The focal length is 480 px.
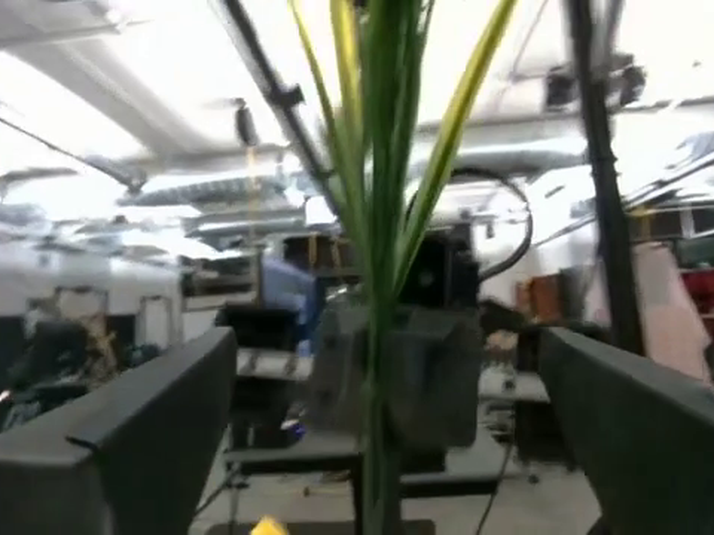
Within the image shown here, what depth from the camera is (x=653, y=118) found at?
3.838 meters

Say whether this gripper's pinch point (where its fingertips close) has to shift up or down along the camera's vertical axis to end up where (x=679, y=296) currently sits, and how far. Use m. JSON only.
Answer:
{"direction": "down", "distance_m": 0.203}

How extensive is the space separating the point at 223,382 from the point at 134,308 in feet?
18.813

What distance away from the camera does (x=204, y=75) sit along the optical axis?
3362 mm

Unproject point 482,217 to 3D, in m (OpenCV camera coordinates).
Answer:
(1.347, -0.534, 5.204)

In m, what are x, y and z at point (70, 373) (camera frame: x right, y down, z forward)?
(-2.512, 0.933, 4.155)

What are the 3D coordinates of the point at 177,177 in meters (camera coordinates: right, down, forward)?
(-1.738, -0.871, 4.647)

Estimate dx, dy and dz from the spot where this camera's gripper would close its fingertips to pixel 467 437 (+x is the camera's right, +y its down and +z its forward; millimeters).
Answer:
(34, 46, 78)

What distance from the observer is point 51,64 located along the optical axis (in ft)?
10.104

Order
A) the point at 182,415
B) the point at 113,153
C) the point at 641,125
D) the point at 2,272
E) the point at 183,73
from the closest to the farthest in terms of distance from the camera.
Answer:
1. the point at 182,415
2. the point at 183,73
3. the point at 641,125
4. the point at 113,153
5. the point at 2,272

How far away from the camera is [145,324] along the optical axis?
5.251 meters

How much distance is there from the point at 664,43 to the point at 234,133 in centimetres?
329.3

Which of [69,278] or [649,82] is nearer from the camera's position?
[649,82]

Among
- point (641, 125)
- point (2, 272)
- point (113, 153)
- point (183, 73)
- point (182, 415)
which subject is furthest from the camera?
point (2, 272)

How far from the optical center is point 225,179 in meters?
4.714

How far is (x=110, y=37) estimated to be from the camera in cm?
287.2

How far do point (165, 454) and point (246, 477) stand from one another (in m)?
1.415

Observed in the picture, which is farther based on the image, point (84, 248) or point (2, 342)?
point (84, 248)

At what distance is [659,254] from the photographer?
382.1 centimetres

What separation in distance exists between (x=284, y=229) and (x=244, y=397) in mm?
5456

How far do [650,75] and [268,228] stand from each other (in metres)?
3.925

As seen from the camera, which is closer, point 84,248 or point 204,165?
point 204,165

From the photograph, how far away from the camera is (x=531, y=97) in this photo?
4.181 m

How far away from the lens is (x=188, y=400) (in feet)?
0.266

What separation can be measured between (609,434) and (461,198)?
5.341m

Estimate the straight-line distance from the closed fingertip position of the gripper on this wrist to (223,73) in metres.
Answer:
3.655

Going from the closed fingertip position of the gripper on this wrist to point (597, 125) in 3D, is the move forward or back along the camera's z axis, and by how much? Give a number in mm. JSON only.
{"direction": "forward", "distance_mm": 585}
